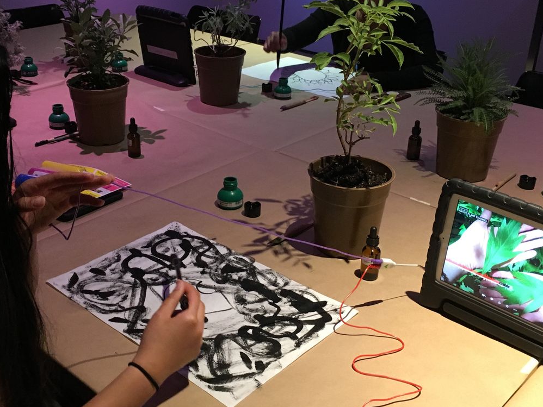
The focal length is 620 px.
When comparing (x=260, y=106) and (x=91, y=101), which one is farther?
(x=260, y=106)

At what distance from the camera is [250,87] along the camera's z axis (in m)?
2.22

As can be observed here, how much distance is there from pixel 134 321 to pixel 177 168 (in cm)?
62

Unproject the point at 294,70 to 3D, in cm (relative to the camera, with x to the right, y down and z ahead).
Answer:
(9, -51, 239)

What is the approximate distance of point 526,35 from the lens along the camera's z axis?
3.62 metres

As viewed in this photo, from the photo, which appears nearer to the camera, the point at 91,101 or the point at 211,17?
the point at 91,101

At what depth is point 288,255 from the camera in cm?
124

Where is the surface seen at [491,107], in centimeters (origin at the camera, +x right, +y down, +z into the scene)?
(52, -23, 151)

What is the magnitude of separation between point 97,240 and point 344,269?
1.65ft

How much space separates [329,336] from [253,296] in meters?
0.16

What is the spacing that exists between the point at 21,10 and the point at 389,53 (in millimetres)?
1714

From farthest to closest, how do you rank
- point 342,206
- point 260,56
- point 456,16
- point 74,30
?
point 456,16 > point 260,56 > point 74,30 > point 342,206

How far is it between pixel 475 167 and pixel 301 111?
25.8 inches

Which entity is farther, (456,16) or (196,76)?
(456,16)

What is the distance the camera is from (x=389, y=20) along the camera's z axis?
3.78ft

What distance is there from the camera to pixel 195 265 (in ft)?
3.90

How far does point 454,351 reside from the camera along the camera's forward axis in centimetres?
101

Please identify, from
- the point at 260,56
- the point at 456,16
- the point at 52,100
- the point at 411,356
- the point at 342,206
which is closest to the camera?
the point at 411,356

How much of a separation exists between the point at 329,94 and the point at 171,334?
1445 millimetres

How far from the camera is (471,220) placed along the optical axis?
3.39 ft

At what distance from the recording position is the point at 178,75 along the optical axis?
7.21 feet

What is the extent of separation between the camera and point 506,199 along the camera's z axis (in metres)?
0.98

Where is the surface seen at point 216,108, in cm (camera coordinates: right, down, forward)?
(-18, -31, 201)
